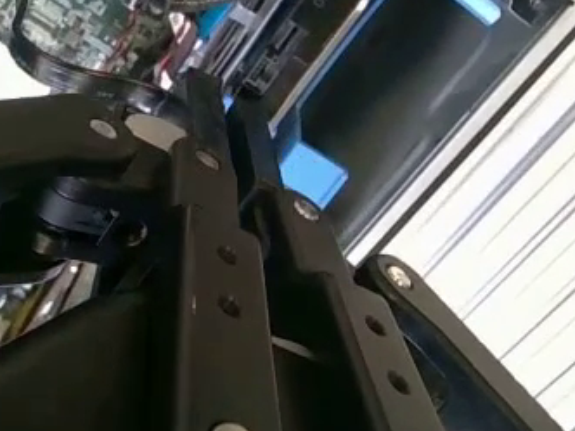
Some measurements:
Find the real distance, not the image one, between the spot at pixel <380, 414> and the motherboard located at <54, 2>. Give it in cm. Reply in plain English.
Close to 31.8 cm.
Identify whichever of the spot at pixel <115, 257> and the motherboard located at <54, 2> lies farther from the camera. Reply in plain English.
The motherboard located at <54, 2> is the more distant one.
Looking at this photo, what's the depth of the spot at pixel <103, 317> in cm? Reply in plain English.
About 8.3 cm from the camera.
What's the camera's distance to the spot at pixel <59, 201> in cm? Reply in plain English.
Roughly 10.3 cm from the viewpoint.
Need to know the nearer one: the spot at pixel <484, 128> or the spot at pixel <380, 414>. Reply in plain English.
The spot at pixel <380, 414> is nearer the lens.
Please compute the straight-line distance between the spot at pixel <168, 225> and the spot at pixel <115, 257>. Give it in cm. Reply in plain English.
Straight line: 1.6 cm.
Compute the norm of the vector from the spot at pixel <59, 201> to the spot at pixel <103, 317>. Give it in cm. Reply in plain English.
~2.7 cm
